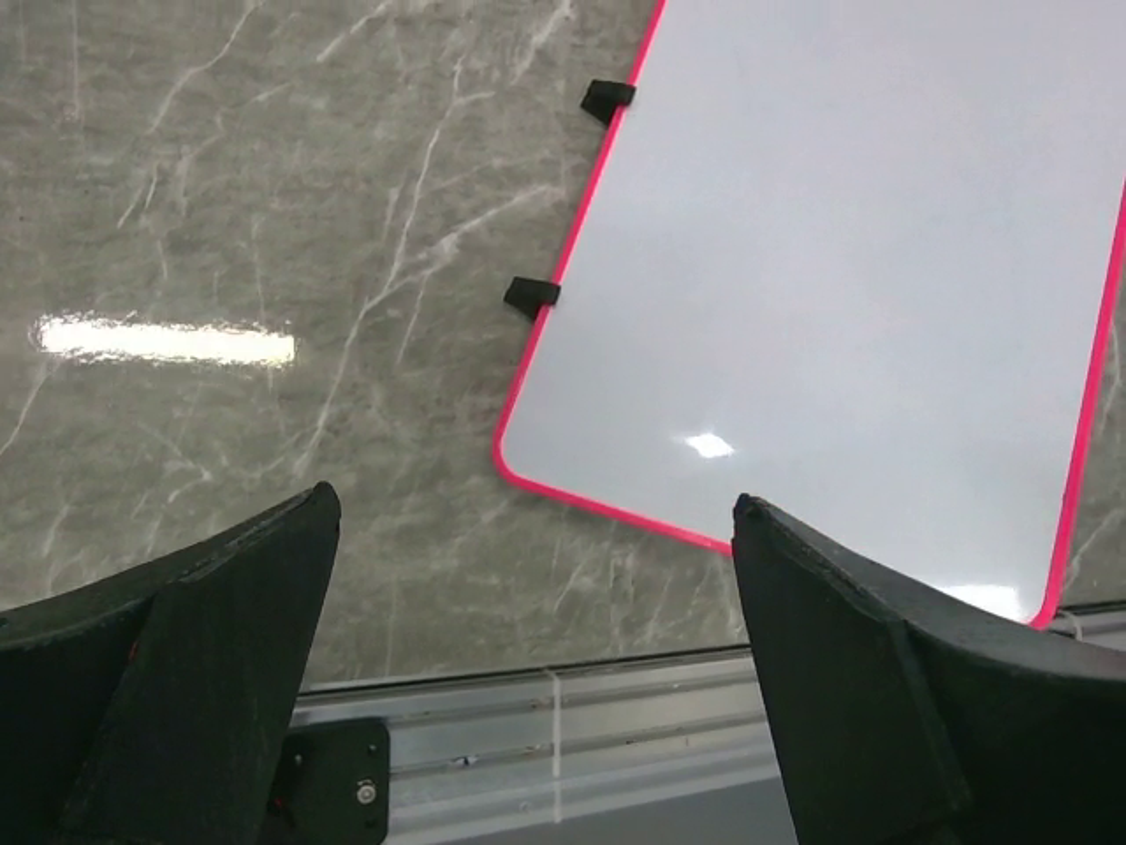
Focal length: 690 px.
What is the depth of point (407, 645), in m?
0.408
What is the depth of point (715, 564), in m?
0.490
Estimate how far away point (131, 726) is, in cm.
7.9
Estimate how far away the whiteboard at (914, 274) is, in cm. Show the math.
Actual size ≈ 29.7 cm
Edge pixels: (586, 196), (1109, 321)
Size in pixels = √((1109 − 586)² + (321 − 196)²) = 538 px
Depth = focal length × actual size / size in pixels = 690 × 29.7 / 538 = 38.1 cm
